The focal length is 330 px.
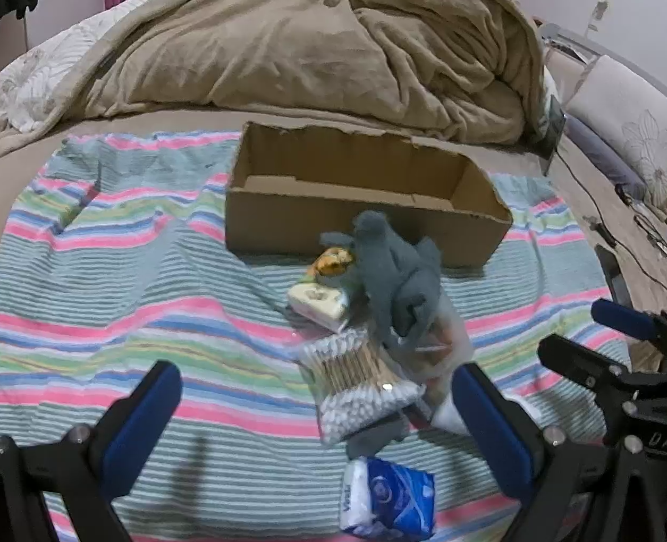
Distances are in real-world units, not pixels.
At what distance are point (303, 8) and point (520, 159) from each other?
2.011 feet

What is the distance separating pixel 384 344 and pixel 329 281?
61mm

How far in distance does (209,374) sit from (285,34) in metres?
0.537

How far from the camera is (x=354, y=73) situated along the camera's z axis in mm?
485

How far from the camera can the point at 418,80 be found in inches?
20.07

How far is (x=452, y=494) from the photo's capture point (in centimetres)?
20.2

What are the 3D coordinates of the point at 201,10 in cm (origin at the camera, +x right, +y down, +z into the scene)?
(-26.6, -55.1, 47.8)

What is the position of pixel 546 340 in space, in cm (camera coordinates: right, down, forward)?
(11.6, 3.7, 14.7)

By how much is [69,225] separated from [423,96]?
1.911 ft

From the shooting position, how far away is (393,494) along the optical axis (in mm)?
181

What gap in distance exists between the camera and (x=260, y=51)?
1.441 ft

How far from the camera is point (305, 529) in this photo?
150mm

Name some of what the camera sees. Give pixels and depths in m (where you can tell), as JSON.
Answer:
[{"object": "small yellow-and-white packet", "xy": [319, 303], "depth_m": 0.231}, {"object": "blue tissue pack", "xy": [391, 494], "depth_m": 0.181}, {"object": "open cardboard box", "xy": [359, 208]}, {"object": "striped towel", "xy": [115, 314], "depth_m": 0.228}]

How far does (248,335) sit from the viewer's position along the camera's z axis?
0.231m

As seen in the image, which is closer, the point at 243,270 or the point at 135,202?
the point at 243,270

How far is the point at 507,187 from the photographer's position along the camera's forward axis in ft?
1.558

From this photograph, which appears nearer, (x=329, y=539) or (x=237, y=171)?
(x=329, y=539)

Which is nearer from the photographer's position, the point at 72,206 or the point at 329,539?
the point at 329,539
